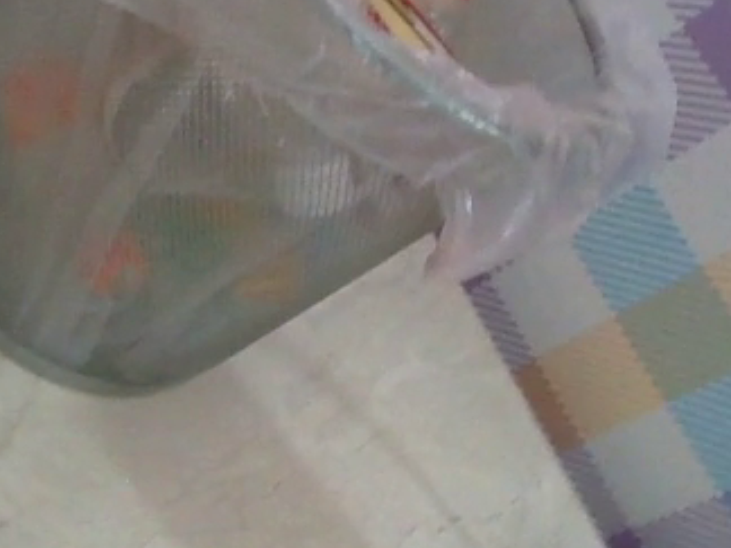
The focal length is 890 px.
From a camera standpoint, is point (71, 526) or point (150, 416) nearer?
point (71, 526)

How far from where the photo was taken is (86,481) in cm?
44.2

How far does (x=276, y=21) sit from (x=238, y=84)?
0.037 metres

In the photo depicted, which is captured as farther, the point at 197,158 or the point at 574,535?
the point at 574,535

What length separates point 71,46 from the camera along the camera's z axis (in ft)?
1.129

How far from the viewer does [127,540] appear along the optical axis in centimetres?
44.1

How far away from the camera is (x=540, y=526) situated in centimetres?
69.5

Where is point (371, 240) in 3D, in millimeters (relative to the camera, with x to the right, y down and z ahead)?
(2, -15, 387)

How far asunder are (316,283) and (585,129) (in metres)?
0.145

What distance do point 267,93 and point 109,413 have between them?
0.240m

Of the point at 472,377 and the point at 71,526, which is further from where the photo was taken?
the point at 472,377

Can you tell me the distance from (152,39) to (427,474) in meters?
0.406

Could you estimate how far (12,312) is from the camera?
0.427m

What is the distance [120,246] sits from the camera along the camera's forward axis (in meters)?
0.380

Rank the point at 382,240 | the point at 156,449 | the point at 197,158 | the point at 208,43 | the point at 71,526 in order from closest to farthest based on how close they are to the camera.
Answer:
1. the point at 208,43
2. the point at 197,158
3. the point at 382,240
4. the point at 71,526
5. the point at 156,449

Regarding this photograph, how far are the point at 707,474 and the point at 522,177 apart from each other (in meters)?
0.540

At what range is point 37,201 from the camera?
384 millimetres

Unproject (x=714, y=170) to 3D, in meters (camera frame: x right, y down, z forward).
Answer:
(0.282, -0.084, 0.741)

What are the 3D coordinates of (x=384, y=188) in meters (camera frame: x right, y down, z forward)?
(0.007, -0.033, 0.347)

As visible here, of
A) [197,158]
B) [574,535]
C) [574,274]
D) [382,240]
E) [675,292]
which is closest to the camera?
[197,158]

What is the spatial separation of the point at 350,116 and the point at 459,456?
42.3 centimetres

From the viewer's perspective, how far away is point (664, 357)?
78.1 cm

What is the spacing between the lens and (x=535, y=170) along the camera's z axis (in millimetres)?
330
